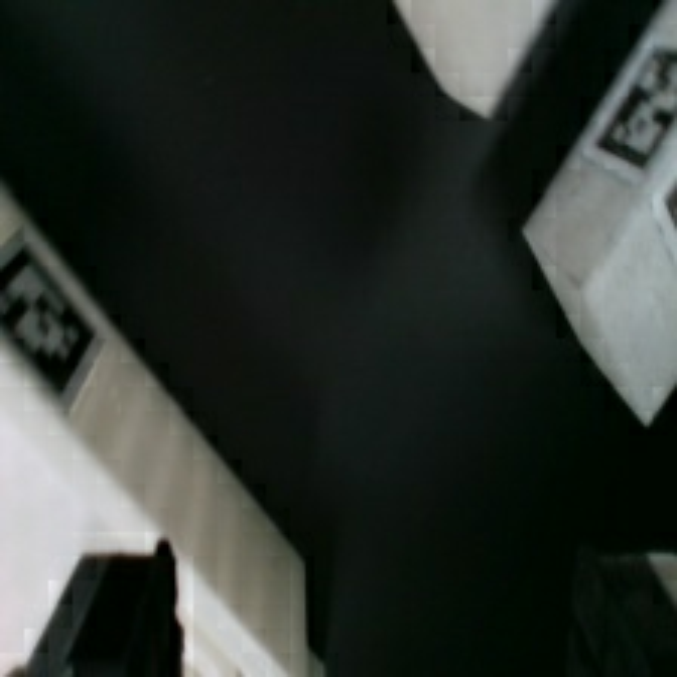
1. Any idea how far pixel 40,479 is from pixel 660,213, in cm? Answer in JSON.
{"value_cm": 16.5}
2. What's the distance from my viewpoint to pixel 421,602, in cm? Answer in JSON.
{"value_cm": 16.3}
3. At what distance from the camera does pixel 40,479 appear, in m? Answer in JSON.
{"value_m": 0.133}
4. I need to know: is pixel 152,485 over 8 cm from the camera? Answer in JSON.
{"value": true}
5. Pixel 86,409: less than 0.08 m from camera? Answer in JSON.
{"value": false}
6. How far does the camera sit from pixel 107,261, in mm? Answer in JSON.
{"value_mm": 127}
